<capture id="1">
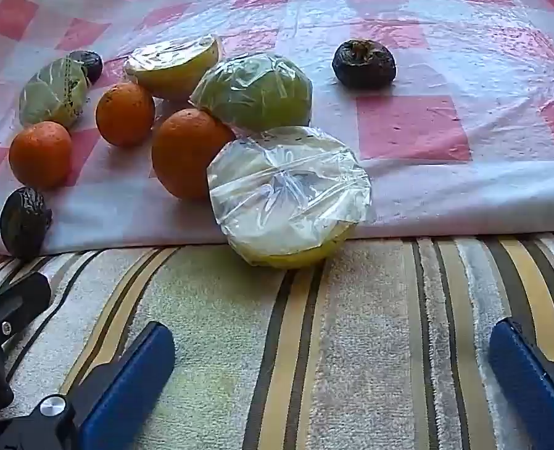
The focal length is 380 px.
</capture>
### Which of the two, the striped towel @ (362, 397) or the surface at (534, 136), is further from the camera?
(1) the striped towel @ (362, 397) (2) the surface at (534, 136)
(2)

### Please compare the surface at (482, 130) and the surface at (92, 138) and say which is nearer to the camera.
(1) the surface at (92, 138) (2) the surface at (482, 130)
(2)

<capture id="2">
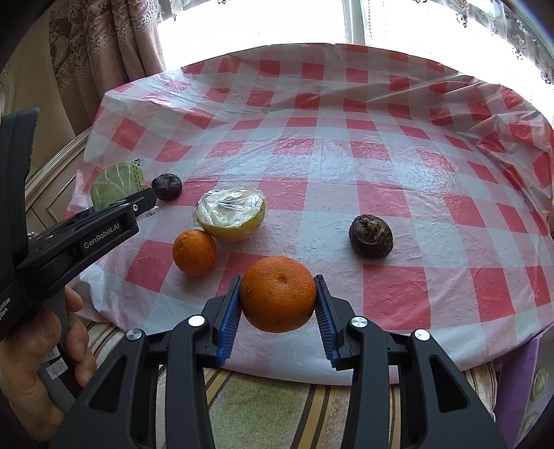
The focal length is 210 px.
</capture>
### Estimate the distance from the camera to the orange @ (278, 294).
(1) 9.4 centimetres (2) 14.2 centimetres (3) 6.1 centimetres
(1)

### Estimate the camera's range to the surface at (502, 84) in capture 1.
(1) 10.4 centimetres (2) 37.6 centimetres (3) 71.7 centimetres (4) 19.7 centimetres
(4)

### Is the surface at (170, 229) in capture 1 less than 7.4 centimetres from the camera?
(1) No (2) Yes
(1)

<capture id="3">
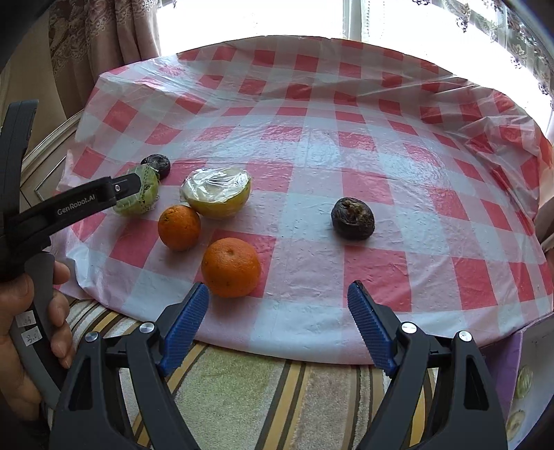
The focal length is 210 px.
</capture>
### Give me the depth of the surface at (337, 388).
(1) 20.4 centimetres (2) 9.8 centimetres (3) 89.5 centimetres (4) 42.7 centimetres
(2)

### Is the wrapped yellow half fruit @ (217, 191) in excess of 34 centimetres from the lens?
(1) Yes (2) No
(2)

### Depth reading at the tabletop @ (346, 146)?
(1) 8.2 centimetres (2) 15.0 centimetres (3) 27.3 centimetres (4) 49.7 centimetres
(3)

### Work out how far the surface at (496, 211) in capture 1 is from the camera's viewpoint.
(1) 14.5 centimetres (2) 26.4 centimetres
(1)

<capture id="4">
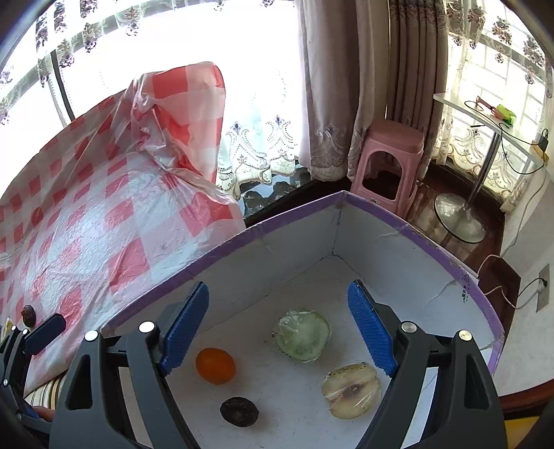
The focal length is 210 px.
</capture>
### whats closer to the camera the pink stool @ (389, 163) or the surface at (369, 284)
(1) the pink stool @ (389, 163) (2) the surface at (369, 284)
(2)

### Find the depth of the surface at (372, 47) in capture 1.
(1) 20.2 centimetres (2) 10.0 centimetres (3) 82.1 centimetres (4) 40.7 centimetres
(1)

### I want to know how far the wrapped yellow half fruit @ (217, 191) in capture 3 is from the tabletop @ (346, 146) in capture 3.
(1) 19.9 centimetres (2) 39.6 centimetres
(1)

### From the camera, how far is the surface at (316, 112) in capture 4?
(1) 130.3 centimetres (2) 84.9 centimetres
(2)

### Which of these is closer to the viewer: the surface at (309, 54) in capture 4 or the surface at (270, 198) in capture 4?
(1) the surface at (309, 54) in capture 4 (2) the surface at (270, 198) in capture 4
(1)

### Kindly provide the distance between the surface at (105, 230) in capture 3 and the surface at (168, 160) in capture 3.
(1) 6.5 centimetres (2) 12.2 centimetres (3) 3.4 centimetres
(2)

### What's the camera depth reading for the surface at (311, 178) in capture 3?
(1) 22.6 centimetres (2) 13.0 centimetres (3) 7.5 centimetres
(1)

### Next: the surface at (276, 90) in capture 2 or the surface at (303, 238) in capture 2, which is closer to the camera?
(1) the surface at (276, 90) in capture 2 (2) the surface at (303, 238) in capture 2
(2)

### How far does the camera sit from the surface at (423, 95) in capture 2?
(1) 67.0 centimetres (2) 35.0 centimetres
(2)

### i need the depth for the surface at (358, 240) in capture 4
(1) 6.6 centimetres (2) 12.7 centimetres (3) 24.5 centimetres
(3)

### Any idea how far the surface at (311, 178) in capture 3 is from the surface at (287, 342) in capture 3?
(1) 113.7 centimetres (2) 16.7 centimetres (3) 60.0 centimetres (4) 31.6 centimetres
(2)

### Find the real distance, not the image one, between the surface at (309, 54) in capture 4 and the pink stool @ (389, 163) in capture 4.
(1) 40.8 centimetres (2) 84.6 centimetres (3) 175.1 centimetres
(2)

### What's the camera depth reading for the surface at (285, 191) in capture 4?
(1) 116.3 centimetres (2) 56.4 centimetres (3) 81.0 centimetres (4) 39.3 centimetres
(1)

